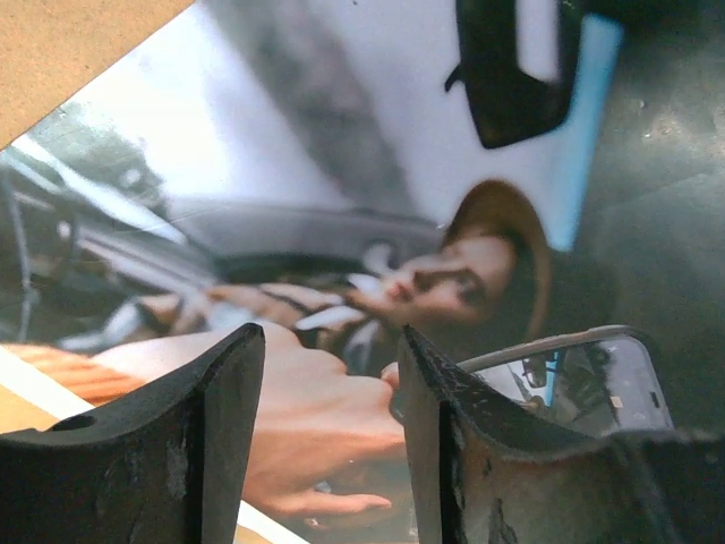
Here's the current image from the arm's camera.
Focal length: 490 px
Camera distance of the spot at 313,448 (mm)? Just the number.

237

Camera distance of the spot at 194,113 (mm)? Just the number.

137

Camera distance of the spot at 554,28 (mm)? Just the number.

137

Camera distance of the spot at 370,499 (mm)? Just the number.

271

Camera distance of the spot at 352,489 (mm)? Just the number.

263

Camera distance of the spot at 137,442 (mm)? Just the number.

63

